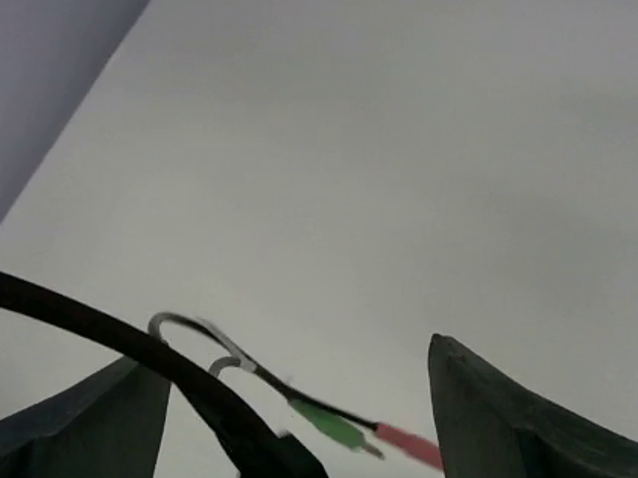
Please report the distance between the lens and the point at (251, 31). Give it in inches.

That's 21.0 in.

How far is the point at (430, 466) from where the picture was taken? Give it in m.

Maybe 0.295 m.

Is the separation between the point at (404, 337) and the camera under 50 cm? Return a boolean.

true

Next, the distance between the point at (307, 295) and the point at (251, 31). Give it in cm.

About 27.0 cm.

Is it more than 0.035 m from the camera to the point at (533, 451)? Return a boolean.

true

